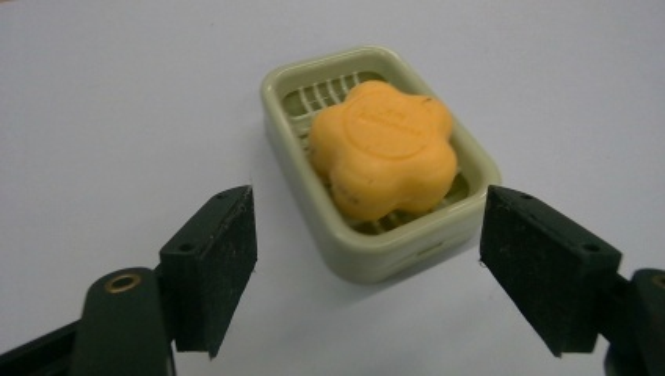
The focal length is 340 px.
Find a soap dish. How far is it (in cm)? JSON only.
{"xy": [370, 249], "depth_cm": 13.6}
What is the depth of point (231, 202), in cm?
8.7
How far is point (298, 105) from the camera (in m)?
0.198
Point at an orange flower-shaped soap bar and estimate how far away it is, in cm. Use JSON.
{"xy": [381, 152], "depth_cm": 12.8}
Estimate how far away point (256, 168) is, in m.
0.194
